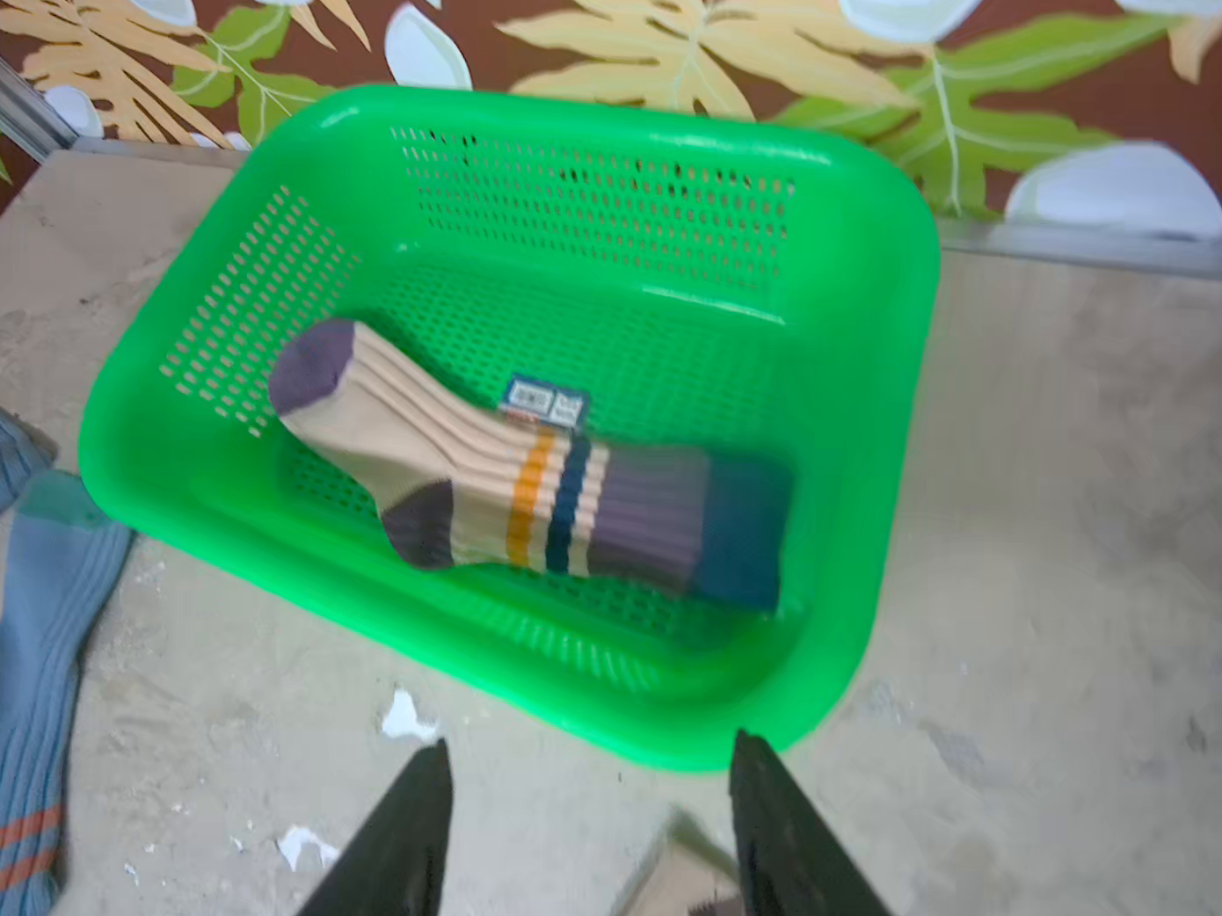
Could you tell me whether the green basket would fit into a gap 20 cm wide? (yes/no) No.
How far does the striped sock at 487,491 sit from the green basket at 692,268? In cm, please. 17.2
